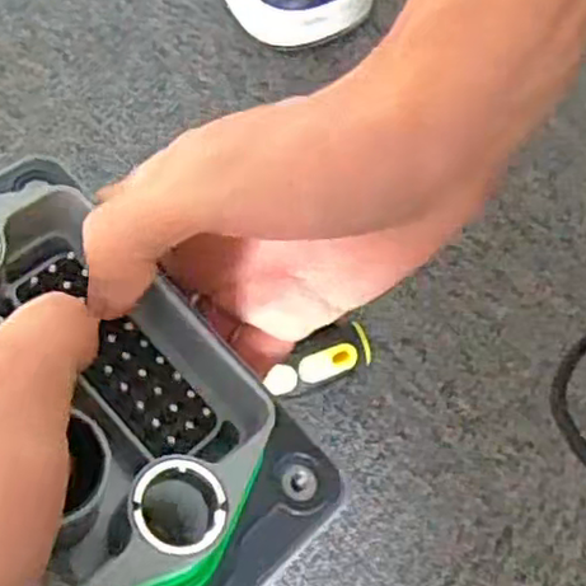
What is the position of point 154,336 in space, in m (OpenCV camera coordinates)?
(-0.041, 0.013, 0.245)

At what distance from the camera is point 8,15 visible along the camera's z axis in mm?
517

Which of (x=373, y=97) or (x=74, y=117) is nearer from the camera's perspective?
(x=373, y=97)

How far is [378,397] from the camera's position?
0.442 meters

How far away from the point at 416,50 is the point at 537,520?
28.8 centimetres

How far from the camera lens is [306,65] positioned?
530 mm

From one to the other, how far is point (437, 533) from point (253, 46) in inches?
12.29

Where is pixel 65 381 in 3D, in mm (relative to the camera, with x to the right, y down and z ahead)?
(-49, 19, 176)

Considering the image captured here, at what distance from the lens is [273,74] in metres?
0.521

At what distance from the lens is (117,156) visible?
19.03 inches

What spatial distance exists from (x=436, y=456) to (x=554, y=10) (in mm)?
269

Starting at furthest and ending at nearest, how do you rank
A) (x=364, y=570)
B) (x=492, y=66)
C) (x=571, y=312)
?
(x=571, y=312) > (x=364, y=570) > (x=492, y=66)

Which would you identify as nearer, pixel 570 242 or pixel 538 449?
pixel 538 449

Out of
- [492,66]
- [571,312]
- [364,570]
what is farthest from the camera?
[571,312]

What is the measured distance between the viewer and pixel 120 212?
214mm

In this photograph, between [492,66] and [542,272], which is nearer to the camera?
[492,66]

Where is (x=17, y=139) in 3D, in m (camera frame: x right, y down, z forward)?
(-0.161, -0.090, 0.478)

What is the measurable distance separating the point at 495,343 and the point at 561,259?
2.71 inches

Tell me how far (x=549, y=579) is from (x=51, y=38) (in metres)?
0.416

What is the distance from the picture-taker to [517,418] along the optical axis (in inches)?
17.44

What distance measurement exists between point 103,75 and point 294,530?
1.147 ft

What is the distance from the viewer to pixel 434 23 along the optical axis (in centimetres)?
21.1

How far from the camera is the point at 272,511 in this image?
0.249 metres
